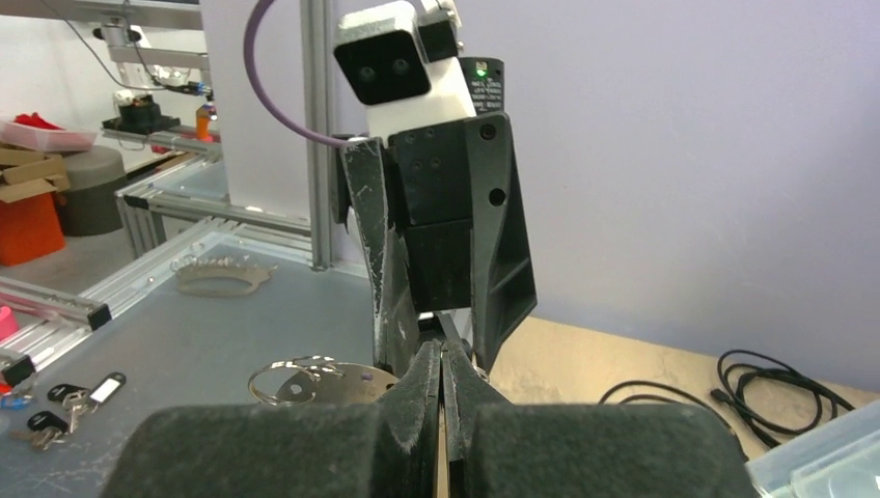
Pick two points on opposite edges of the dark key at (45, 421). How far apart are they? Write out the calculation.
Real size ≈ 4.2 cm
Edges: (27, 420), (67, 423)
Size in the image = √((67 - 27)² + (423 - 420)²) = 40 px
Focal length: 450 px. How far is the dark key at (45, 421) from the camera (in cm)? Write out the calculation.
Depth = focal length · real size / size in the image = 450 · 4.2 / 40 = 47.2 cm
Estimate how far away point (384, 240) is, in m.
0.21
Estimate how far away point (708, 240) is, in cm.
65.8
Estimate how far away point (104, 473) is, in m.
0.45
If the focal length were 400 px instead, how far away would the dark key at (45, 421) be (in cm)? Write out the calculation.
Depth = focal length · real size / size in the image = 400 · 4.2 / 40 = 42.0 cm
